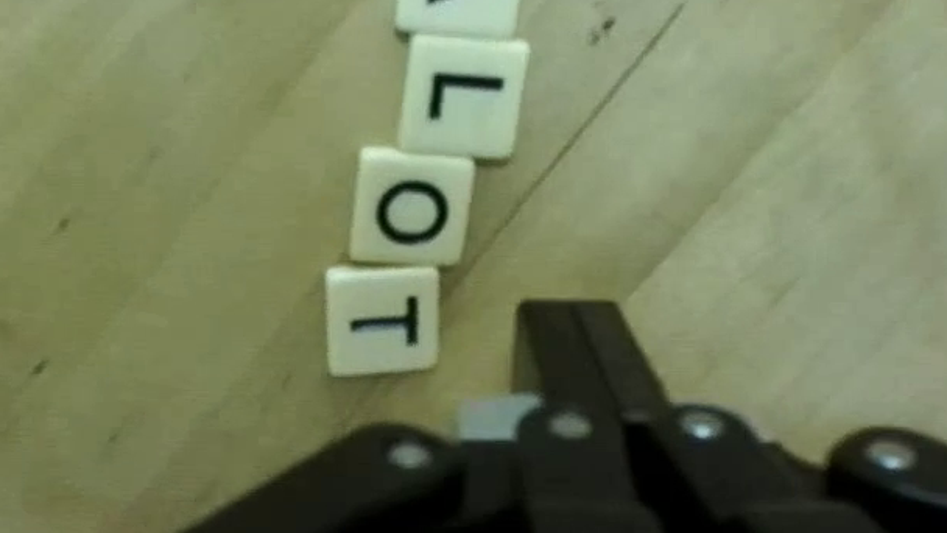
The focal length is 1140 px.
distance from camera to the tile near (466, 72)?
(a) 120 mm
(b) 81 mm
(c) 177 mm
c

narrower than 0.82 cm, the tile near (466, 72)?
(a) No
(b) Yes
a

